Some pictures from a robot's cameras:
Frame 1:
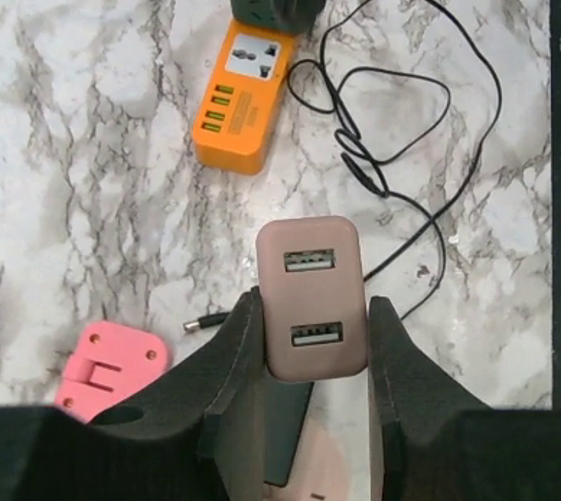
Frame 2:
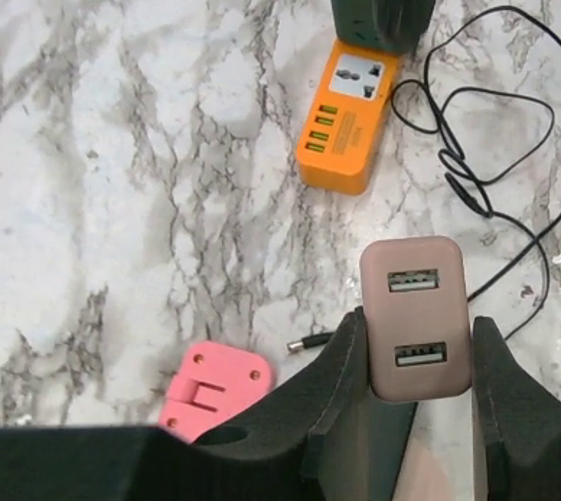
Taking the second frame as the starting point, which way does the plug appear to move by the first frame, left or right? Left.
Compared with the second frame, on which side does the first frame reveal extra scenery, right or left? Right.
